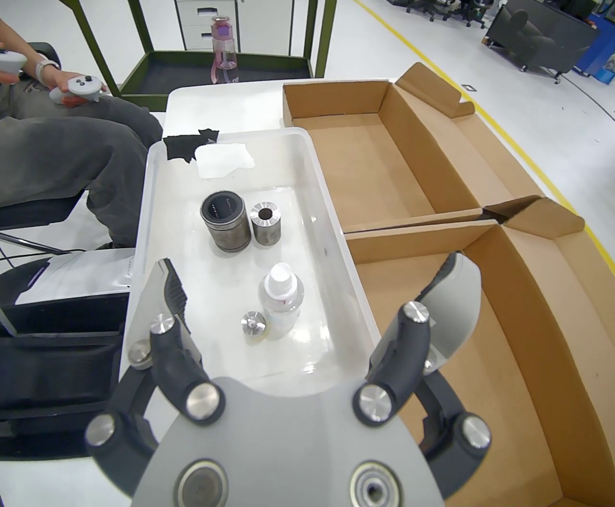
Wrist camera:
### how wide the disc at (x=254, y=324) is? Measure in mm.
23 millimetres.

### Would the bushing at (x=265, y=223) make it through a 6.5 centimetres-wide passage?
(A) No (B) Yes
(B)

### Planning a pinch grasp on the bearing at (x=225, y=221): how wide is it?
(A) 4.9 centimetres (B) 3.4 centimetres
(A)

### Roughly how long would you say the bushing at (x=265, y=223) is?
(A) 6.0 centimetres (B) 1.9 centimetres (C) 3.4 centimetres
(A)

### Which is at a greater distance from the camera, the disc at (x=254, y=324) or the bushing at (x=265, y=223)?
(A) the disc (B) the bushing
(B)

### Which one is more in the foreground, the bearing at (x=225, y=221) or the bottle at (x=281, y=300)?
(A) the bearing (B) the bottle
(B)

